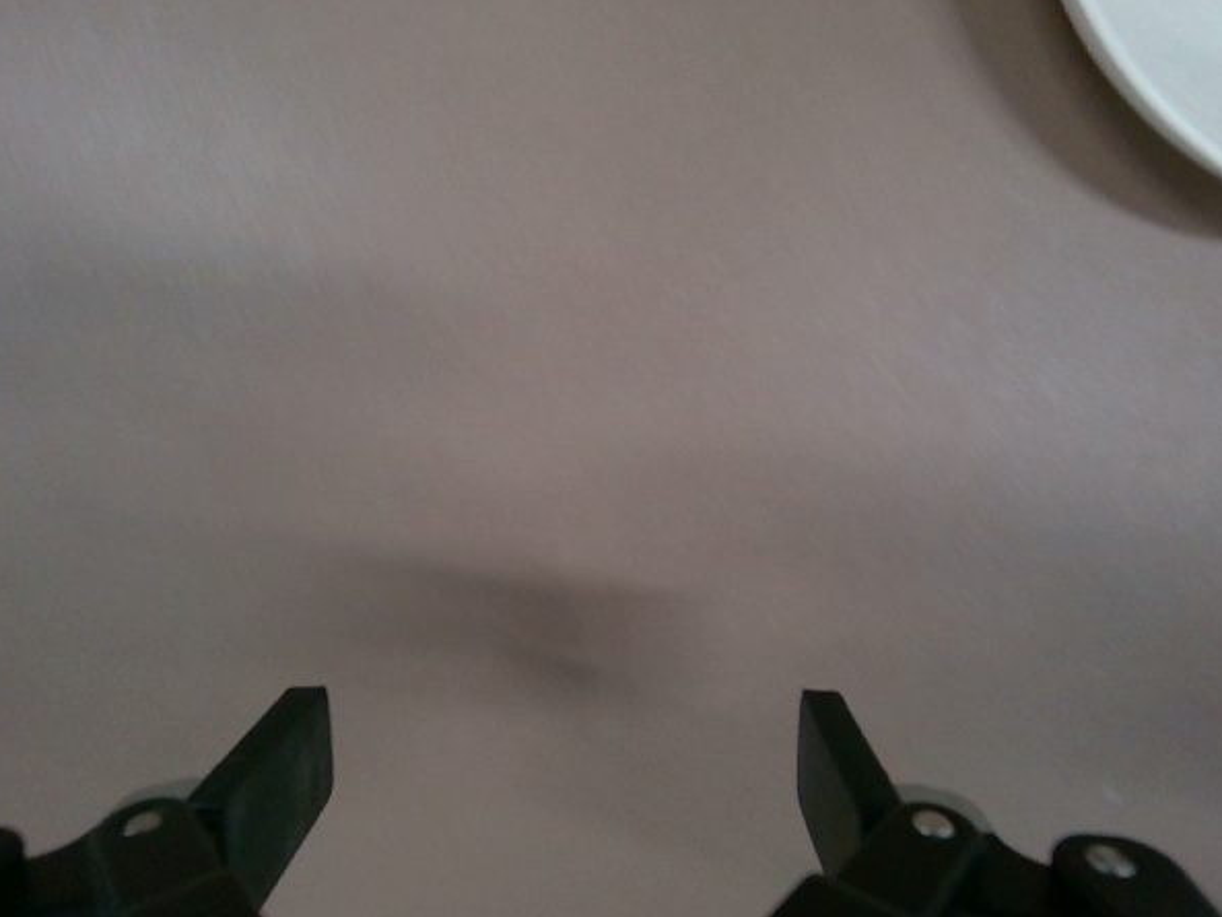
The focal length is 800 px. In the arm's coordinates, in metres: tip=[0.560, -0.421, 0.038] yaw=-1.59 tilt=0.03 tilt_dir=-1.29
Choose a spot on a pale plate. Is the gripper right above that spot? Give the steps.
Pale plate: at (1185, 31)
Spot straight below the gripper: (570, 657)
Gap right in the picture ≈ 0.145 m
Gap up in the picture ≈ 0.150 m
Picture right, in the arm's axes = (cos(yaw), sin(yaw)) = (cos(-1.59), sin(-1.59)) = (-0.019, -1.000)
Picture up, in the arm's axes = (-sin(yaw), cos(yaw)) = (1.000, -0.019)
Move = gap right · picture right + gap up · picture up = 0.145 · (-0.019, -1.000) + 0.150 · (1.000, -0.019) = (0.147, -0.148) m
Target = tip + move = (0.560, -0.421) + (0.147, -0.148) = (0.707, -0.569) m
Length of the move = √(0.147² + (-0.148)²) = 0.209 m
Lined up (within 0.02 m)? 0.209 ≥ 0.02, so no
